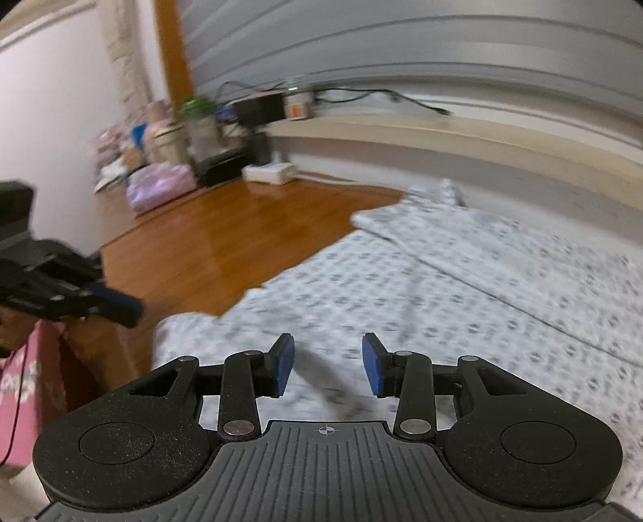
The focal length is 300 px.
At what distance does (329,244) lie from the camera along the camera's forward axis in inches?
13.52

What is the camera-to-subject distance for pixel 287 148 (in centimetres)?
59.4

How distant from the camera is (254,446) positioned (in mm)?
49

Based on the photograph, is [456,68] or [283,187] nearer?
[456,68]

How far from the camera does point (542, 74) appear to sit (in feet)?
0.82

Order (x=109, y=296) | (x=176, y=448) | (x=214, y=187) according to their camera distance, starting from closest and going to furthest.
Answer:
(x=176, y=448)
(x=109, y=296)
(x=214, y=187)

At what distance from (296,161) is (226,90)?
1.387ft

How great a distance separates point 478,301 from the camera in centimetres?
23.4

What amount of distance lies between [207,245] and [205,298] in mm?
122

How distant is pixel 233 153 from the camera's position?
2.007ft

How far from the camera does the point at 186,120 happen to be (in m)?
0.64

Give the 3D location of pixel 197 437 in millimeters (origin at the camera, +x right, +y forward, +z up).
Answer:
(-27, 49, -36)

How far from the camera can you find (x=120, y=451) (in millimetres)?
41

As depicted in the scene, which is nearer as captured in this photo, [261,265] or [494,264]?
[494,264]

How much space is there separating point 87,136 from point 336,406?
177.6cm

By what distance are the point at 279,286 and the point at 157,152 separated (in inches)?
27.48

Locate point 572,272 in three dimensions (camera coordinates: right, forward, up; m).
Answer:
(0.244, 0.225, -0.007)
